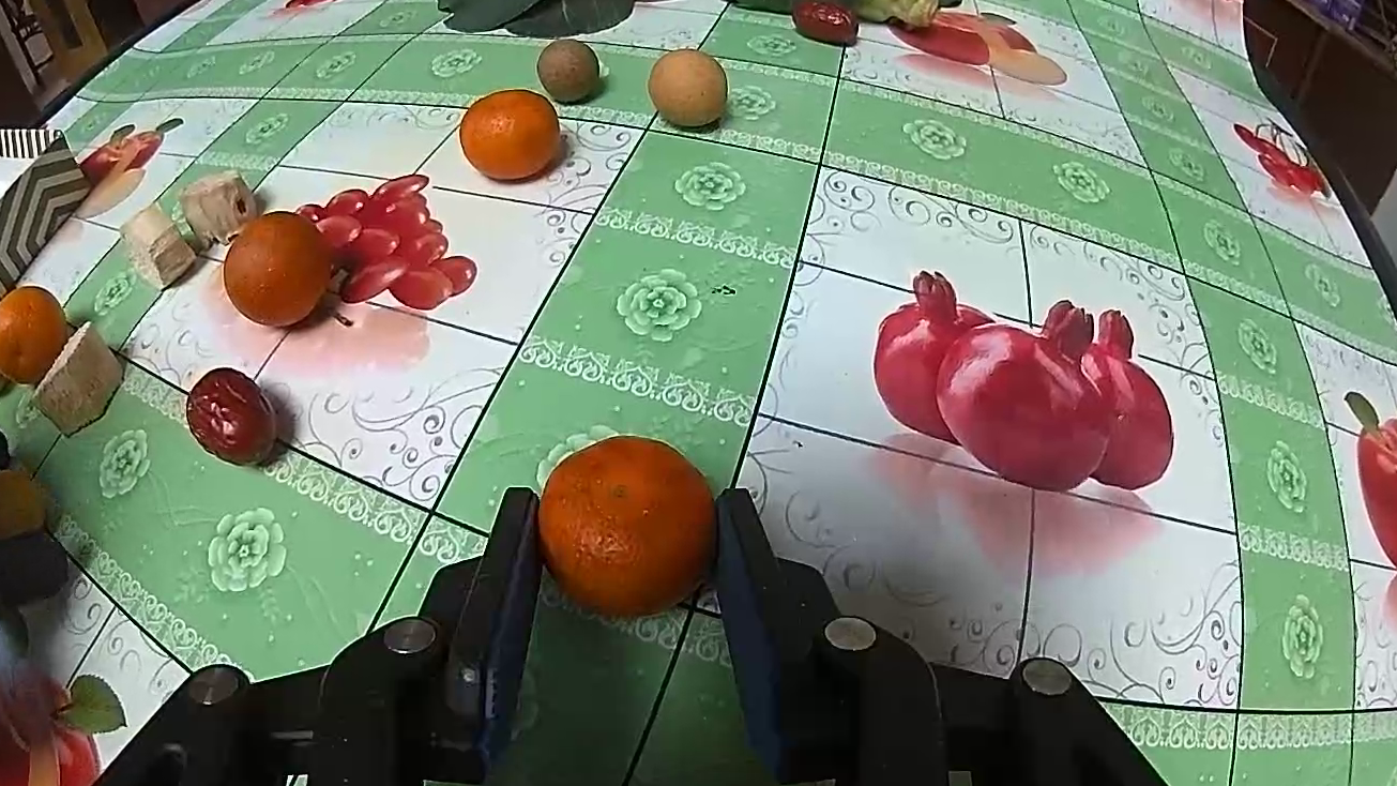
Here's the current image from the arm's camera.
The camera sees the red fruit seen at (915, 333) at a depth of 0.154 m.
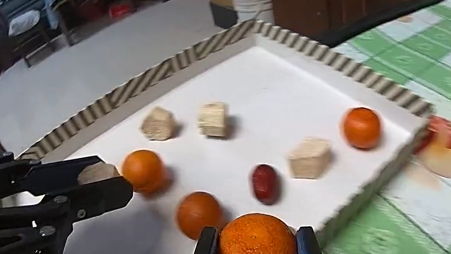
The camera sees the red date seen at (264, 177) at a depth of 0.214 m.
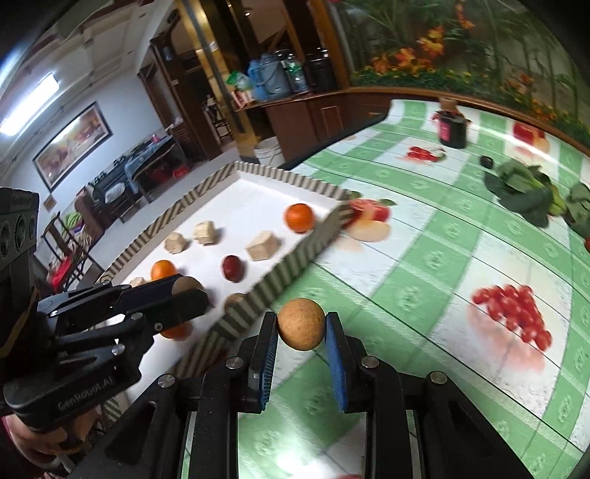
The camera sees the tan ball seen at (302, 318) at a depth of 0.108 m.
